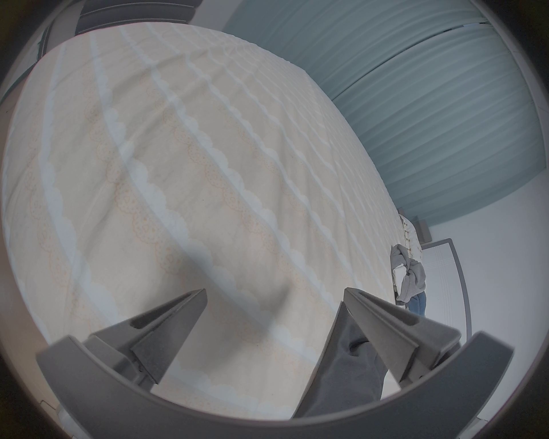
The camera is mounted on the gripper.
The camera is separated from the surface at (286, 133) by 0.245 m.
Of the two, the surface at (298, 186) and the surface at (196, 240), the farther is the surface at (298, 186).
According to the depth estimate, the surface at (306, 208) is 0.209 m from the camera.
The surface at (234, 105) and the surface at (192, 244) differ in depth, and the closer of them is the surface at (192, 244).
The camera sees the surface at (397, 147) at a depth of 1.022 m.
